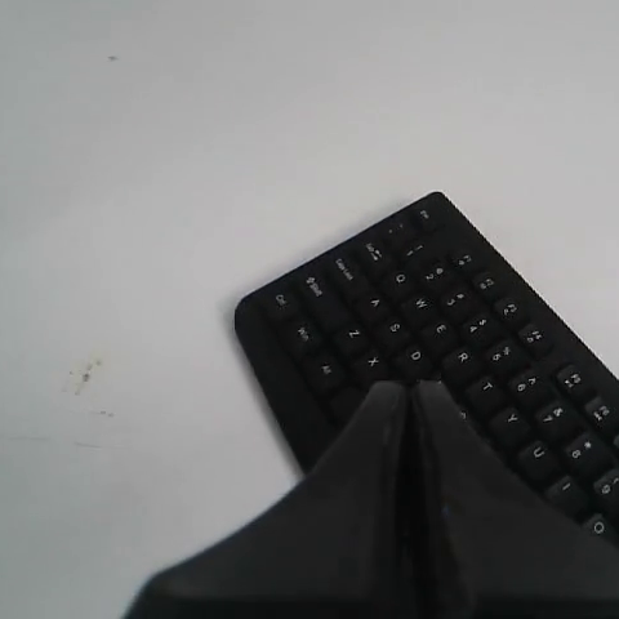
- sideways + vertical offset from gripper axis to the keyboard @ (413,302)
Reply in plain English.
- The sideways and vertical offset from the gripper's axis to the keyboard @ (413,302) is 0.8 cm to the right and 5.2 cm down.
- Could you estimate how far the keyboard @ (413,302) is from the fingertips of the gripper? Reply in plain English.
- The fingertips are 21.4 cm from the keyboard @ (413,302).
